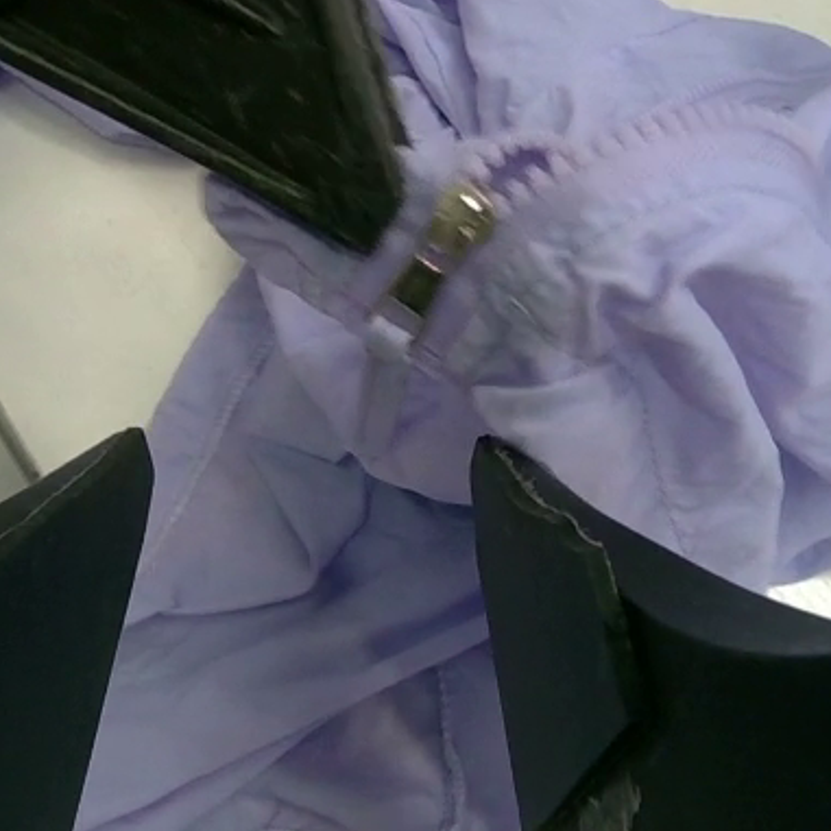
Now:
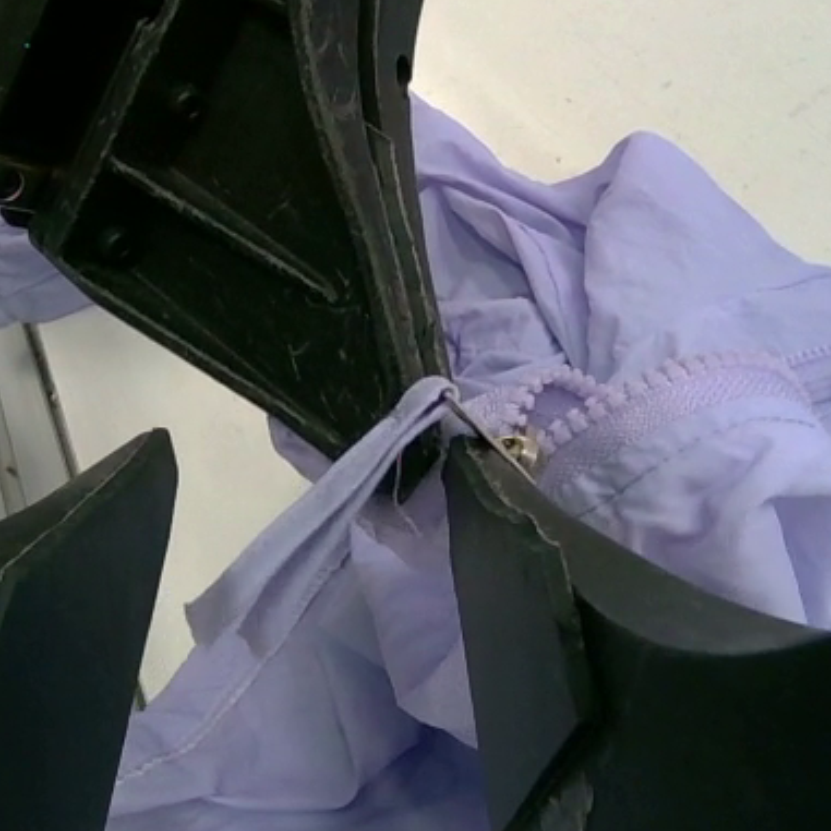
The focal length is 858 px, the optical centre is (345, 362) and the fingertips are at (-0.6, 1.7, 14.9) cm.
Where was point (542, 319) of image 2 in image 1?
[426, 95]
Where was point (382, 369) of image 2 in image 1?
[344, 108]
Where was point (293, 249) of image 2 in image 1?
out of view
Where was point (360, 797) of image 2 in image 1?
[317, 583]
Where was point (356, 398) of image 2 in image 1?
[316, 142]
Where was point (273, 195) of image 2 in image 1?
out of view
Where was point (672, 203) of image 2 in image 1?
out of view
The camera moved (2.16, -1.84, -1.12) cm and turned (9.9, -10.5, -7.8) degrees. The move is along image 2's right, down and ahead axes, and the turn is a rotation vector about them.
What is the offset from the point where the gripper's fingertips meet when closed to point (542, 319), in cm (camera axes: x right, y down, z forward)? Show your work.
Same point in image 1: (426, 95)
Lens distortion: small
Corrected for the turn = (426, 95) rotated by (-9.9, 10.5, 7.8) degrees = (609, 268)
Disparity in x = 609 − 542 = 67 px
Pixels from centre = 609 − 345 = 264 px
Depth = (focal length × move right − pixels from centre × move ahead) ÷ disparity = (858 × 2.16 − 264 × (-1.12)) ÷ 67 = (1853.28 − (-295.68)) ÷ 67 = 2148.96 ÷ 67 = 32.1 cm
Right of the camera = (x − centre x) × depth ÷ focal length = (542 − 345) × 32.1 ÷ 858 = 7.4 cm
Down from the camera = (y − centre y) × depth ÷ focal length = (319 − 362) × 32.1 ÷ 858 = -1.6 cm
Offset = (right, down, depth) − fingertips = (7.4, -1.6, 32.1) − (-0.6, 1.7, 14.9) = (8.0, -3.3, 17.2) cm
Would closing now pinch that exact spot? no
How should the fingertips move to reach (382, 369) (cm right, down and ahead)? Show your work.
Same point in image 1: (344, 108)
Lens distortion: small
Corrected for the turn = (344, 108) rotated by (-9.9, 10.5, 7.8) degrees = (524, 272)
Disparity in x = 524 − 382 = 142 px
Pixels from centre = 524 − 345 = 179 px
Depth = (focal length × move right − pixels from centre × move ahead) ÷ disparity = (858 × 2.16 − 179 × (-1.12)) ÷ 142 = (1853.28 − (-200.48)) ÷ 142 = 2053.76 ÷ 142 = 14.5 cm
Right of the camera = (x − centre x) × depth ÷ focal length = (382 − 345) × 14.5 ÷ 858 = 0.6 cm
Down from the camera = (y − centre y) × depth ÷ focal length = (369 − 362) × 14.5 ÷ 858 = 0.1 cm
Offset = (right, down, depth) − fingertips = (0.6, 0.1, 14.5) − (-0.6, 1.7, 14.9) = (1.2, -1.6, -0.4) cm
Would closing now pinch that exact spot? maybe
